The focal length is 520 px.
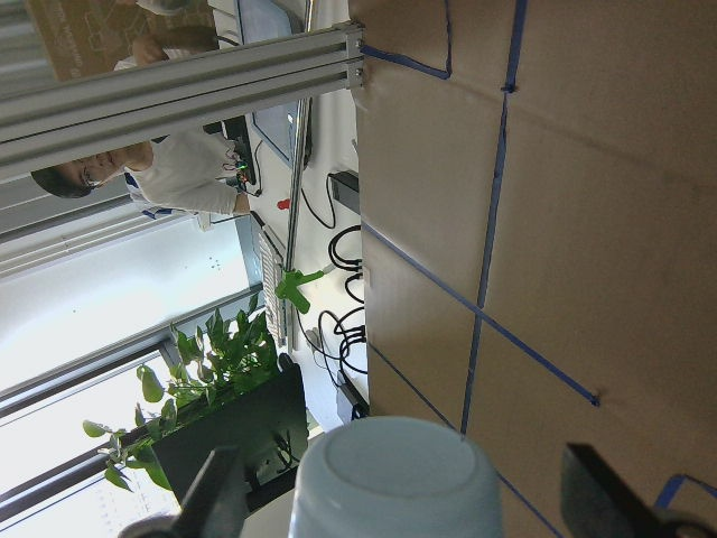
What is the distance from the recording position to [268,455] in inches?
46.33

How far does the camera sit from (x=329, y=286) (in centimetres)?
112.0

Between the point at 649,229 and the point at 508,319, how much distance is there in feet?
0.66

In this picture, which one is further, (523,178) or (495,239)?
(495,239)

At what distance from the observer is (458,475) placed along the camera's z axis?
0.14m

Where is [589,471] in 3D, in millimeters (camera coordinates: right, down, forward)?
(56, 50, 127)

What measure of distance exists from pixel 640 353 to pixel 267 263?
3.490 ft

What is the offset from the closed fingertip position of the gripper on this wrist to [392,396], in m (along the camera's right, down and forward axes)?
(0.043, 0.161, 0.735)

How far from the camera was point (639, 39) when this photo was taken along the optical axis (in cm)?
33.6

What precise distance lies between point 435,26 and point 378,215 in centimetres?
27.1

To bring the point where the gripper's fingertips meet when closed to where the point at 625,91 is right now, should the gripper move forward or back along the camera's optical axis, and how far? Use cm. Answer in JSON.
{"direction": "forward", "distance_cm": 19.6}

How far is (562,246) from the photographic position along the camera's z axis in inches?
17.88

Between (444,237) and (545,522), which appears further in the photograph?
(545,522)

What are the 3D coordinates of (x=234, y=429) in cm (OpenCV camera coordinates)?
(-25.7, 32.7, 106.1)

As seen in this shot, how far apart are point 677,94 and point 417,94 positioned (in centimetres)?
26.4

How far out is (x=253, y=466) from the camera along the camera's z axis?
1164 mm

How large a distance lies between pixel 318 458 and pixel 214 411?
3.044ft

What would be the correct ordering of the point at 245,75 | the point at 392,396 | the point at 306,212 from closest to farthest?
the point at 245,75 < the point at 392,396 < the point at 306,212

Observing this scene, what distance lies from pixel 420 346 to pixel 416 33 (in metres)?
0.41

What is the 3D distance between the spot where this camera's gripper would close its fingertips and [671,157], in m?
0.30

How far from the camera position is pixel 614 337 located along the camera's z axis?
44.5cm

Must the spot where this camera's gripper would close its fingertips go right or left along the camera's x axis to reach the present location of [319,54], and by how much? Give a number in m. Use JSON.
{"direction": "left", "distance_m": 0.055}

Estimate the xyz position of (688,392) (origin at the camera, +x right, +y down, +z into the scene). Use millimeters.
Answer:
(255, 96, 404)

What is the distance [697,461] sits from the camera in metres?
0.42

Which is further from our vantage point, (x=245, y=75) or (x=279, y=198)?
(x=279, y=198)

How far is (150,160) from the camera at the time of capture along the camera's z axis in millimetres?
1499

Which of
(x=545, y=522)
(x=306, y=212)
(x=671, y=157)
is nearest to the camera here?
(x=671, y=157)
